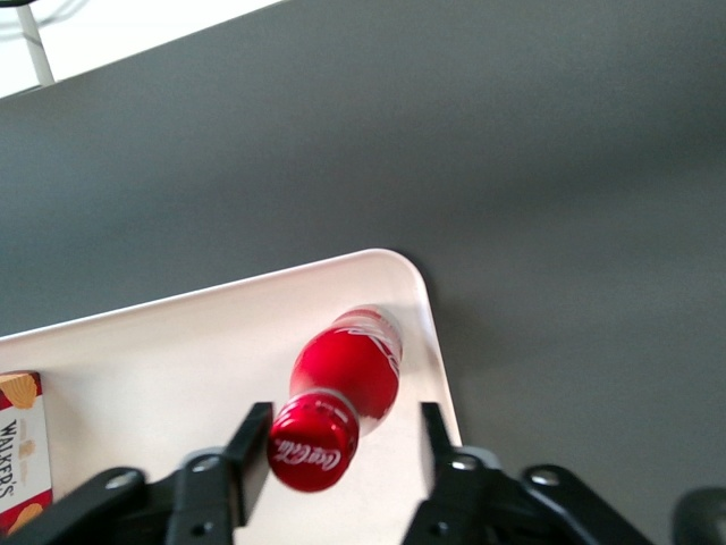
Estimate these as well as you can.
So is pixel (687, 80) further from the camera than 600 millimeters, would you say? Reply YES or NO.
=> NO
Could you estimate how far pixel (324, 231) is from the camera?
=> I'd estimate 313 millimeters.
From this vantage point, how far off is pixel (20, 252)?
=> Maybe 328 millimeters.
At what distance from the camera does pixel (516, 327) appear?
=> I'd estimate 305 millimeters.
